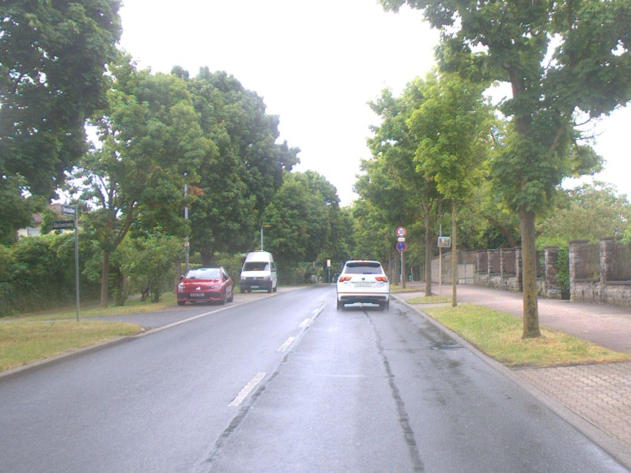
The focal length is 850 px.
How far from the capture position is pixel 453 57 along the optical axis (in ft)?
51.3

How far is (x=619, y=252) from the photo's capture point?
2466 centimetres

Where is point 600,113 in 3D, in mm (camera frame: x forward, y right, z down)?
(14341, 4916, -2029)

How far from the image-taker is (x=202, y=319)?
22369 mm

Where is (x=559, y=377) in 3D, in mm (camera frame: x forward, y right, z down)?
(10386, 3056, 1685)

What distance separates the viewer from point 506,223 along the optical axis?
54.9 m

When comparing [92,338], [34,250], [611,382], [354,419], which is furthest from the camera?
[34,250]

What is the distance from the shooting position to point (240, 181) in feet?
151

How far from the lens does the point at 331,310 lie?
26593 millimetres

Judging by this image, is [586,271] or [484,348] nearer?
[484,348]

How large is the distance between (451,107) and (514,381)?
55.9 ft

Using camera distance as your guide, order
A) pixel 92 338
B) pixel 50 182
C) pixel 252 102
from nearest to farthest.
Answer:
pixel 92 338, pixel 50 182, pixel 252 102

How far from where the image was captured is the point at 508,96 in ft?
47.4

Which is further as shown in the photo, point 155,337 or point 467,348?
point 155,337

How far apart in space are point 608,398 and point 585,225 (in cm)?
2601

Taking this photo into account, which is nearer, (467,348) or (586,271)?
(467,348)

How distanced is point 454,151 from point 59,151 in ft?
41.2

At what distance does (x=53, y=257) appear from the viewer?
120 ft

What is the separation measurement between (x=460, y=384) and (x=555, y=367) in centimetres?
194

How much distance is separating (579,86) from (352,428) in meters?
8.63

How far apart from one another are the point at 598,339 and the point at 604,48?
4680mm

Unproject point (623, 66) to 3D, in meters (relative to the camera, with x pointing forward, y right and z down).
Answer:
(14.03, 5.21, -2.75)

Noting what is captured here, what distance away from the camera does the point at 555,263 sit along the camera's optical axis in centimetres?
3252
